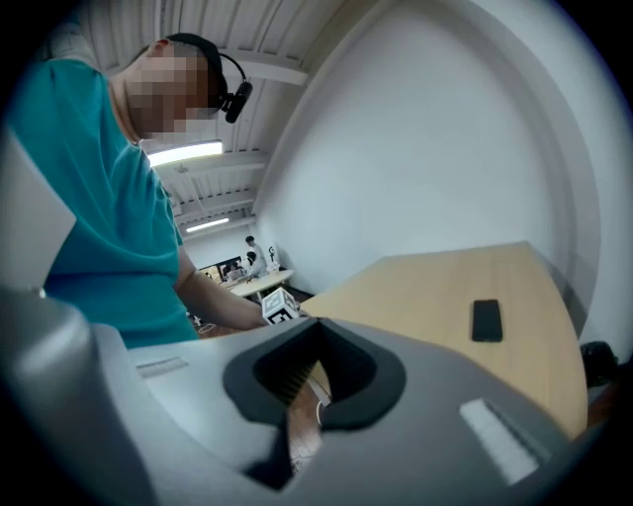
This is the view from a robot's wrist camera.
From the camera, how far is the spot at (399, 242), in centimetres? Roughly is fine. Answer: The camera is 105 centimetres from the spot at (399, 242).
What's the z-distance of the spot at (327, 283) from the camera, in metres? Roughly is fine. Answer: Its depth is about 2.12 metres.
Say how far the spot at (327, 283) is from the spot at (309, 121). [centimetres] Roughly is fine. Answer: Estimated: 206 centimetres.
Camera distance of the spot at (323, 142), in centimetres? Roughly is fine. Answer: The camera is 130 centimetres from the spot at (323, 142).
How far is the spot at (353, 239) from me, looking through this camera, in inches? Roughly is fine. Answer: The camera is 57 inches from the spot at (353, 239).
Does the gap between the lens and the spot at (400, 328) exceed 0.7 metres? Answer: No
